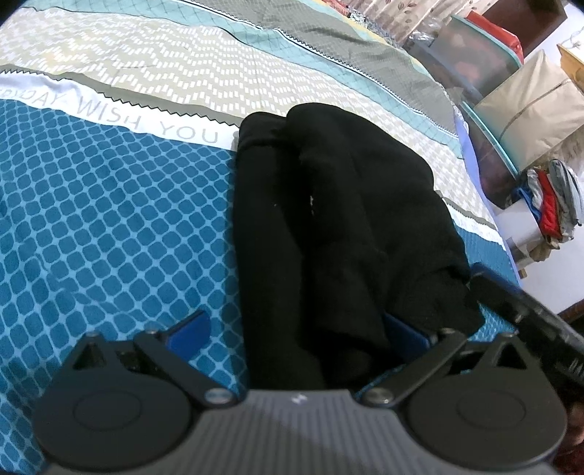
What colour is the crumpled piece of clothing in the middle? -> It is black.
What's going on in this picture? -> A bundled dark garment lies on a patterned mattress or bed cover in front of a black gripper, with storage bins and other clothes in the background.
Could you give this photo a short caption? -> Gripper facing a crumpled garment
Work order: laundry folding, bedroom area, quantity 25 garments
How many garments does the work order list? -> 25 garments
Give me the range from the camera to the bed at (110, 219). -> 13.6 centimeters
